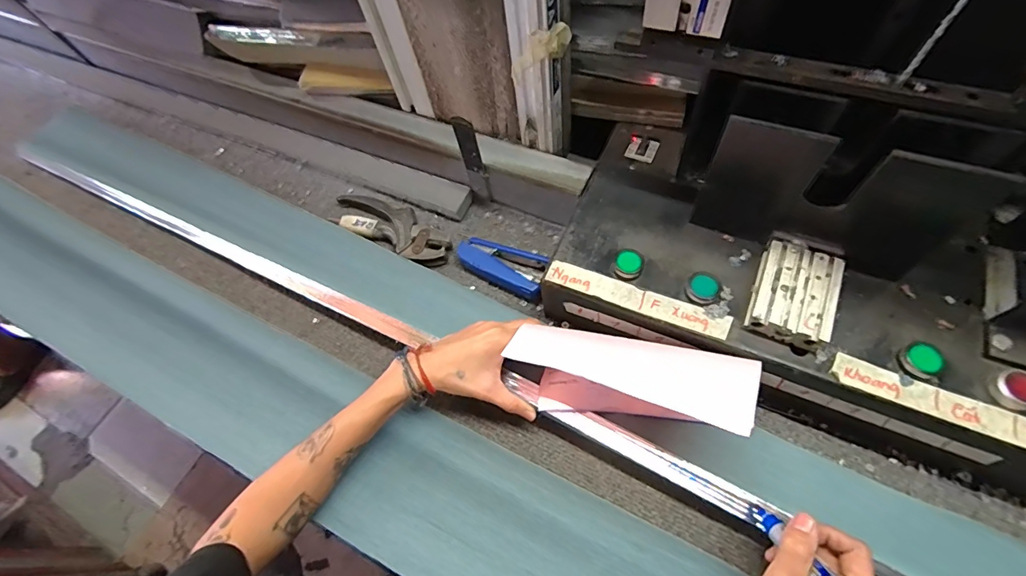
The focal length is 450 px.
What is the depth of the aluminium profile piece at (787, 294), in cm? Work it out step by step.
Opposite edges: (807, 246), (778, 341)
Physical size across the line of sight ≈ 8.4 cm
Size in the image = sqrt((807 - 778)^2 + (341 - 246)^2) = 99 px
Distance = focal length * physical size / size in the image = 450 * 8.4 / 99 = 38.2 cm
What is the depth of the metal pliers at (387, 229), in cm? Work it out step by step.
Opposite edges: (336, 198), (448, 253)
Physical size across the line of sight ≈ 15.4 cm
Size in the image = sqrt((448 - 336)^2 + (253 - 198)^2) = 125 px
Distance = focal length * physical size / size in the image = 450 * 15.4 / 125 = 55.4 cm
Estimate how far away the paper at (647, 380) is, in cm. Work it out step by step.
Opposite edges: (501, 354), (758, 388)
Physical size across the line of sight ≈ 23.1 cm
Size in the image = sqrt((758 - 501)^2 + (388 - 354)^2) = 259 px
Distance = focal length * physical size / size in the image = 450 * 23.1 / 259 = 40.1 cm
